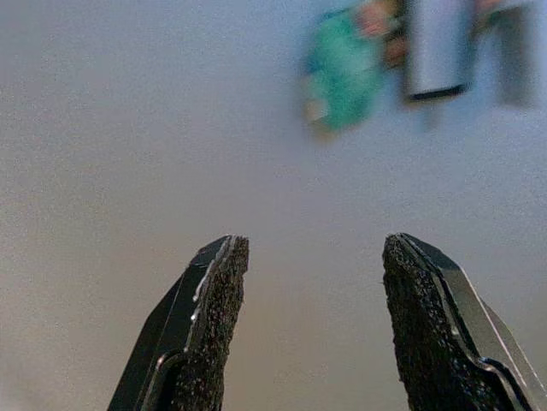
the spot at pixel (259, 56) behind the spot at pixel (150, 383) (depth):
0.269 meters.
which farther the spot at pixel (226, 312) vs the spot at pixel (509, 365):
The spot at pixel (226, 312).
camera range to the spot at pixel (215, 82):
0.352 meters.
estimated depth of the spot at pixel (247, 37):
0.328 meters.
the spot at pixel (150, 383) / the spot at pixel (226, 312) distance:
0.032 meters.
